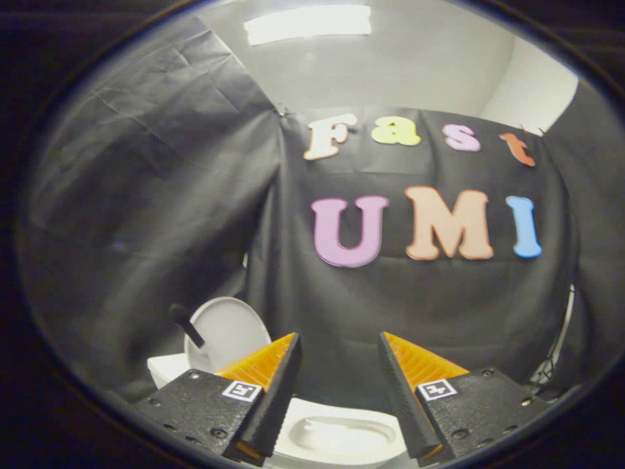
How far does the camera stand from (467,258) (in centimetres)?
56.3

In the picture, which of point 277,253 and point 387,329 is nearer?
point 387,329

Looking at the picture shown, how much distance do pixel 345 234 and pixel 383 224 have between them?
0.473ft

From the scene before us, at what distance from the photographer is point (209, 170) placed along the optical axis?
0.694 metres

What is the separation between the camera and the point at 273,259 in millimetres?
796

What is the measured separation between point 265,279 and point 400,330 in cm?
51.3

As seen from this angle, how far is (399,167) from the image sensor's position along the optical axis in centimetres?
80.2

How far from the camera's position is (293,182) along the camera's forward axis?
3.122ft

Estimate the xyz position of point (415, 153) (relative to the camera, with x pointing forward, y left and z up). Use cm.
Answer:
(80.8, -45.1, 43.4)

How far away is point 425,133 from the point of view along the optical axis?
84.1 centimetres

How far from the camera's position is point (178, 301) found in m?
0.488

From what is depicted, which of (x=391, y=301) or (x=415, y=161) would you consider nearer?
(x=391, y=301)

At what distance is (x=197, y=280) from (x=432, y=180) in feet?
3.125

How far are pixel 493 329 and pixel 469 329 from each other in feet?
0.337

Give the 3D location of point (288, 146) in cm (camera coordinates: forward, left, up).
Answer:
(108.9, 15.6, 57.0)

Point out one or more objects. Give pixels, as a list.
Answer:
- short black rod (185, 324)
- toilet (166, 369)
- light strip (307, 23)

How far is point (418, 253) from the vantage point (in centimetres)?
63.4
